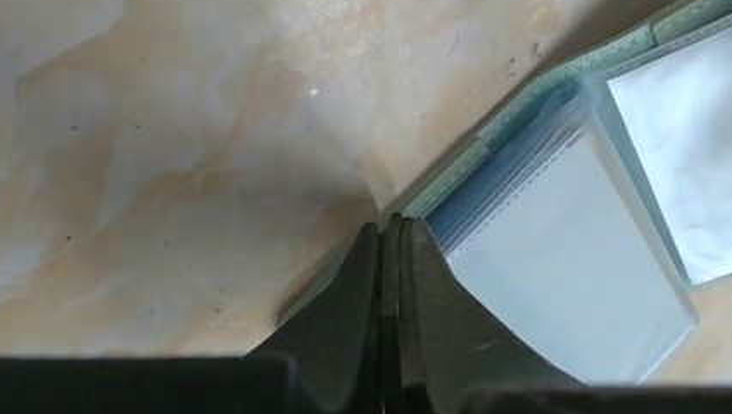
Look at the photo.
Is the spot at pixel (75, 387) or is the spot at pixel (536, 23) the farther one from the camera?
spot at pixel (536, 23)
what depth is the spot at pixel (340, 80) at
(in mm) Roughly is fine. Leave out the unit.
136
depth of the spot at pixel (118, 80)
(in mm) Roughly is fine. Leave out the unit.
117
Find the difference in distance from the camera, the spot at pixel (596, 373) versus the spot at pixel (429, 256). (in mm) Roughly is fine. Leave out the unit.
89
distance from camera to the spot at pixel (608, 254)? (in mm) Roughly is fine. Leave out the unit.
187
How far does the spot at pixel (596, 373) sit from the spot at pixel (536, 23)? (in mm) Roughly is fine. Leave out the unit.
104
